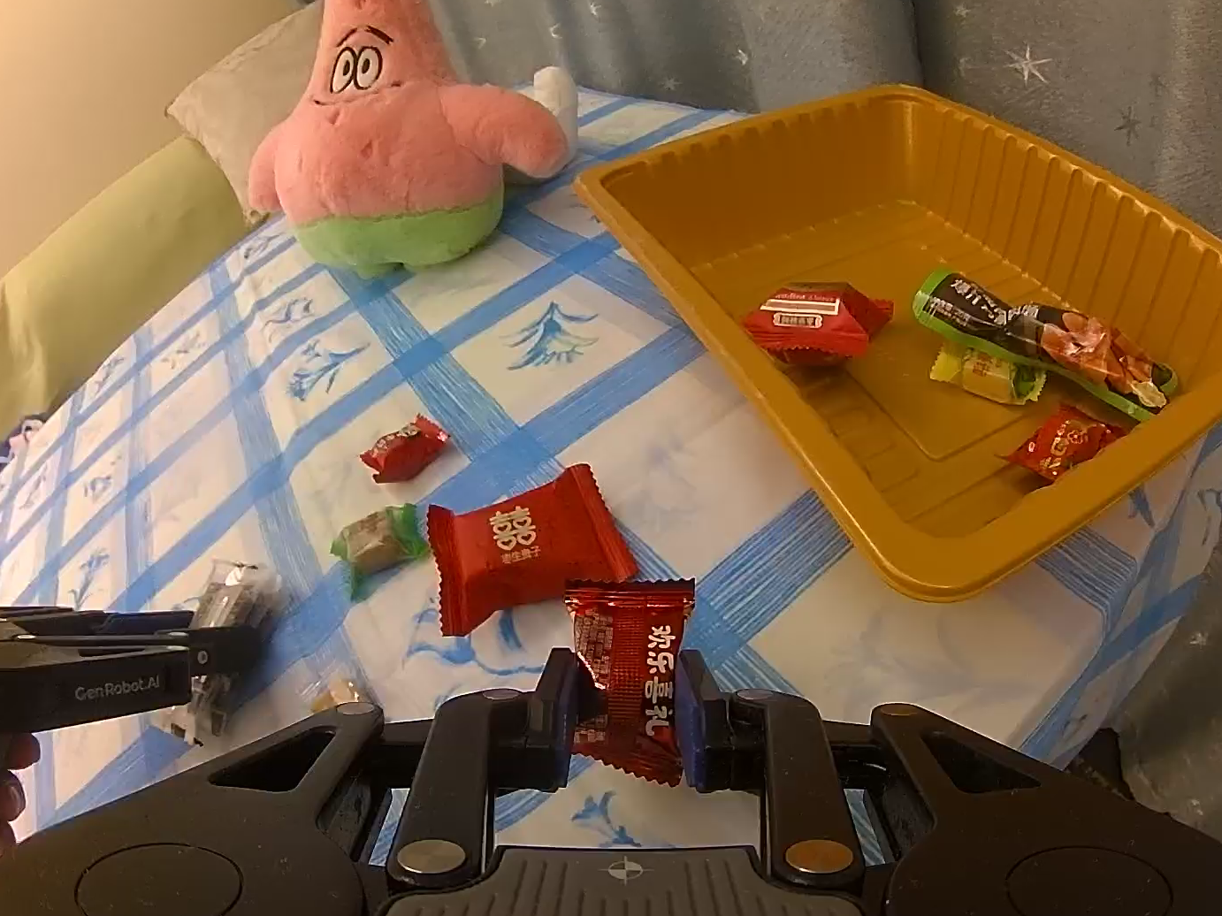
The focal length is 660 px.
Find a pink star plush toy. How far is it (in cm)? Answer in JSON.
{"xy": [388, 135], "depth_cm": 32.9}
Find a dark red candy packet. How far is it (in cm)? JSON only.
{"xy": [631, 666], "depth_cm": 14.3}
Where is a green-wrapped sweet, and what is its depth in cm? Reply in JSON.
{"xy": [379, 546], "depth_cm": 25.2}
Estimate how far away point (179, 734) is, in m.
0.22
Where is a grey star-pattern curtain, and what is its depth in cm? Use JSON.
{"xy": [1069, 29], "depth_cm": 26.1}
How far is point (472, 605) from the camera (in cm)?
21.4
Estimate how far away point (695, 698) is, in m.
0.11
